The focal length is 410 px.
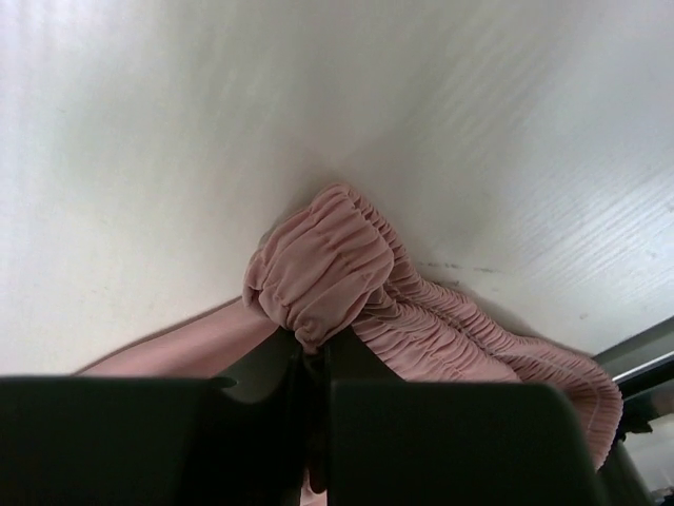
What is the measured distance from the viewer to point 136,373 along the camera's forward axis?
15.7 cm

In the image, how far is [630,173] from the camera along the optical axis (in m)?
0.121

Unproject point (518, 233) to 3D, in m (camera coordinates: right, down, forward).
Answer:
(0.060, -0.009, 0.136)

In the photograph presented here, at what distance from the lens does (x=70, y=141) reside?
0.093m

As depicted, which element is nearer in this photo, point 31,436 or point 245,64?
point 31,436

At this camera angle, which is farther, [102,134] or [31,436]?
[102,134]

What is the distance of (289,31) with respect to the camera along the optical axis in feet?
0.268

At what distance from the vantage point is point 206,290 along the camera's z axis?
0.138 metres

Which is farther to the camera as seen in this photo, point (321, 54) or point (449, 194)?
point (449, 194)

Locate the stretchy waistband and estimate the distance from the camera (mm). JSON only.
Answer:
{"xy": [326, 264], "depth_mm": 116}

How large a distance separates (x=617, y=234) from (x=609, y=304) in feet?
0.165

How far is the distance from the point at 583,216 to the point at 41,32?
0.493 feet

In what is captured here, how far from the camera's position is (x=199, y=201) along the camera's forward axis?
0.362 ft

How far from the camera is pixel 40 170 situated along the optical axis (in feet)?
0.321

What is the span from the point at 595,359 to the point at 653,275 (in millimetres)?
76

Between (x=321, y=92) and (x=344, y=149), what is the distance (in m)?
0.016

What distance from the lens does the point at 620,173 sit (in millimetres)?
121

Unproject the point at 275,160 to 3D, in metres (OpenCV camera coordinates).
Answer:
(-0.016, -0.025, 0.104)
